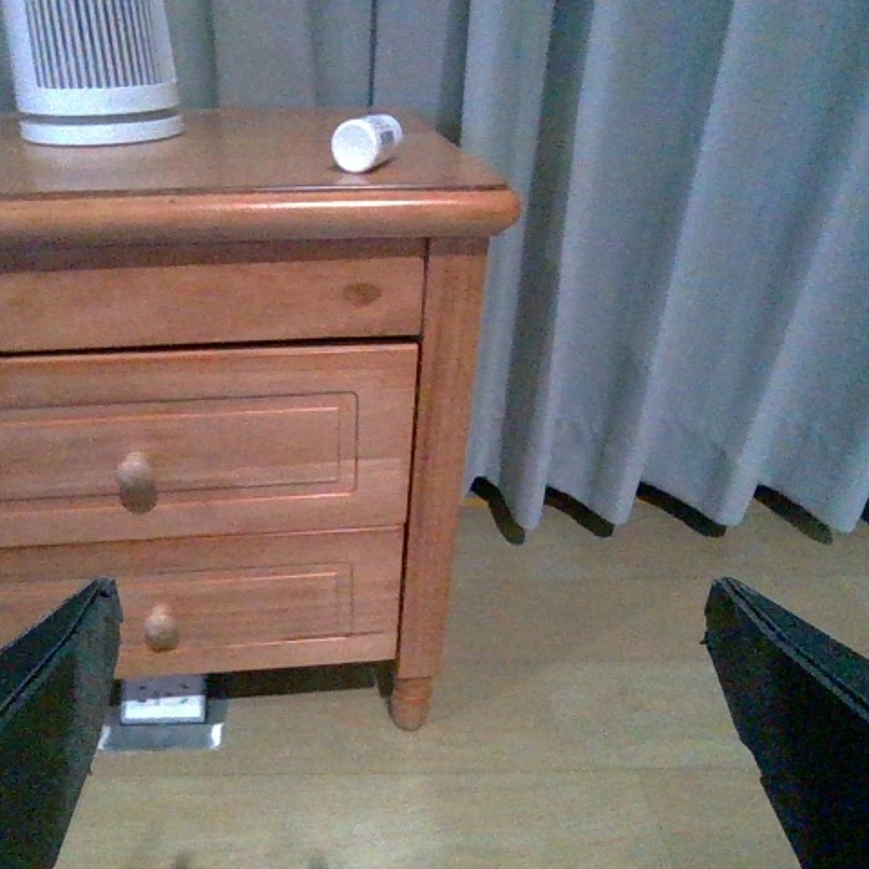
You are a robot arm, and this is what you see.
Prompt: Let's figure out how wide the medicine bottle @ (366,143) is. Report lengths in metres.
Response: Somewhere near 0.030 metres.

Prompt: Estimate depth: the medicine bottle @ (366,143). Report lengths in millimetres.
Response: Its depth is about 428 millimetres.

